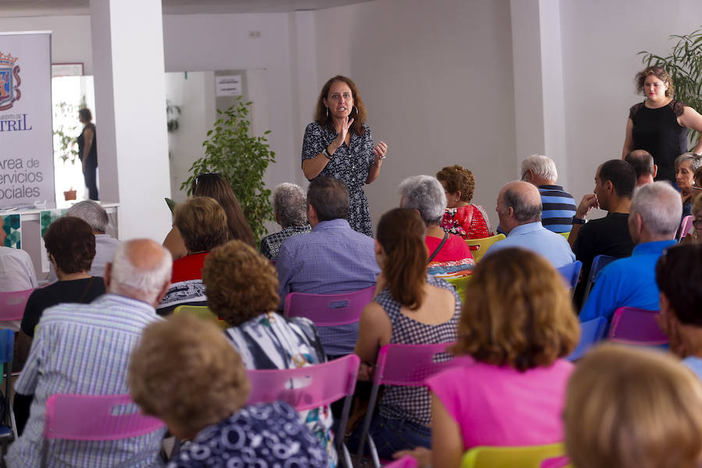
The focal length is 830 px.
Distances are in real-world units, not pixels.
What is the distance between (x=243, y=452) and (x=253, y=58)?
28.3 ft

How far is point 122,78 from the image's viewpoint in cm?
604

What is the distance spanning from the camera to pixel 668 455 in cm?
100

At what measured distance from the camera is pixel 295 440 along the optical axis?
1612mm

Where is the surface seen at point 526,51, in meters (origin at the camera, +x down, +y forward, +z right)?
(-1.78, 8.03, 1.71)

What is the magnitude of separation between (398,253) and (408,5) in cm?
714

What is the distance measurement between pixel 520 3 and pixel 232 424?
720 centimetres

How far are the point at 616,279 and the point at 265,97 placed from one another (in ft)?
24.3

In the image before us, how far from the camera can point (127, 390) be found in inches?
89.0

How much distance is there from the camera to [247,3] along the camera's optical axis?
29.5 feet

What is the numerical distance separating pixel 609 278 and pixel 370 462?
1323 mm

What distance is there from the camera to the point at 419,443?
2641 mm

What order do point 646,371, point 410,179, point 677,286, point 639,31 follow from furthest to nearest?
point 639,31, point 410,179, point 677,286, point 646,371

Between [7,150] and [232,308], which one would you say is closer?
[232,308]

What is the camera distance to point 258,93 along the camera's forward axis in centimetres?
984

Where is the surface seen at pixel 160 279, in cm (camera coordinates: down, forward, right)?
(13, 237, -55)

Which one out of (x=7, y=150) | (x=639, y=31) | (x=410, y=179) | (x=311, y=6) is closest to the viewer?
(x=410, y=179)

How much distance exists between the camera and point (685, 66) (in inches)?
291

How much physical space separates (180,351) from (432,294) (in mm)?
1307

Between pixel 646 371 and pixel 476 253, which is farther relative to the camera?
pixel 476 253

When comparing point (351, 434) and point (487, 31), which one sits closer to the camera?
point (351, 434)

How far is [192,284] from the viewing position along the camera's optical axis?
341 centimetres

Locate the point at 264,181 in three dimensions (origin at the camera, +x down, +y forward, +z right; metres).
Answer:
(-0.62, 9.74, -1.03)
